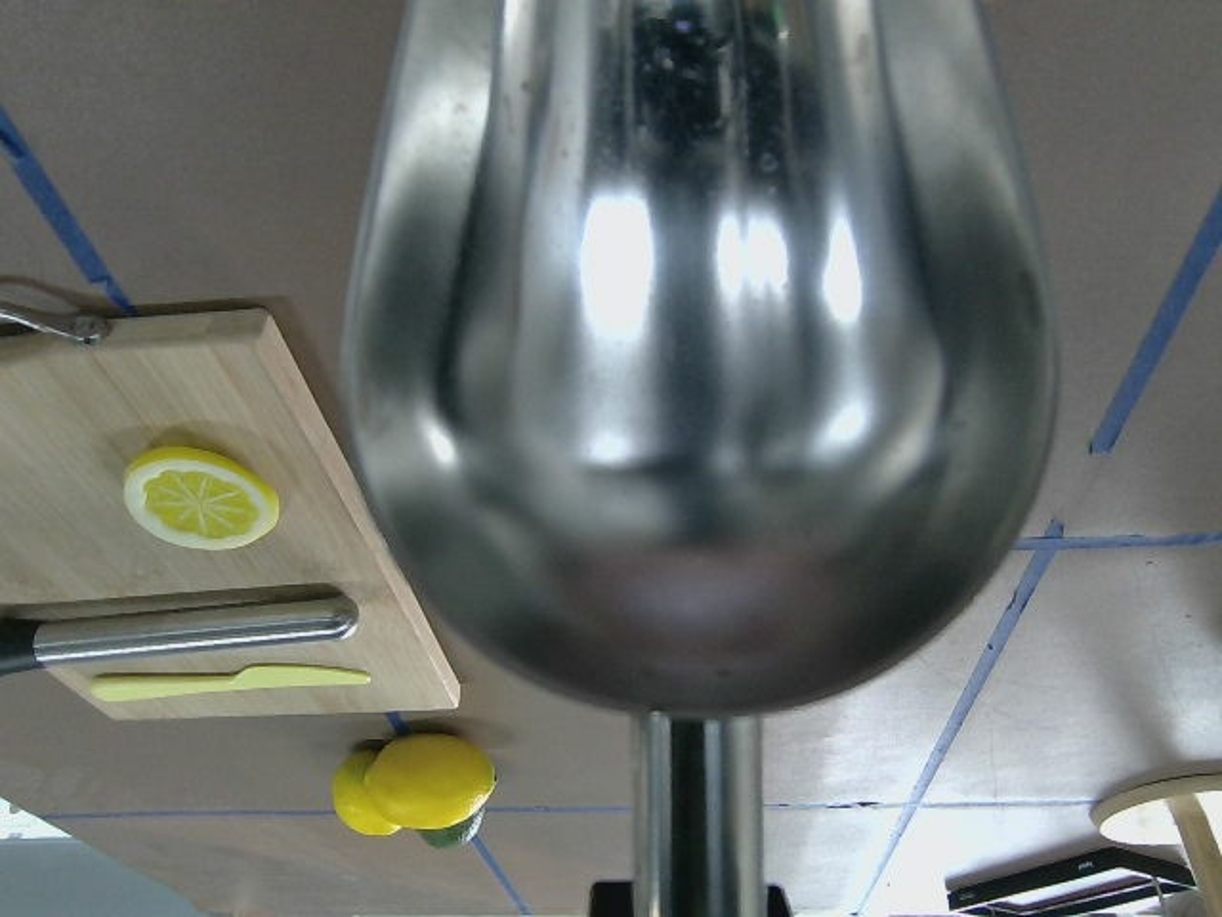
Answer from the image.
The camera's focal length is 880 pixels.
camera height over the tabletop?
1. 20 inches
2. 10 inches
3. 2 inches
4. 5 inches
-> 2
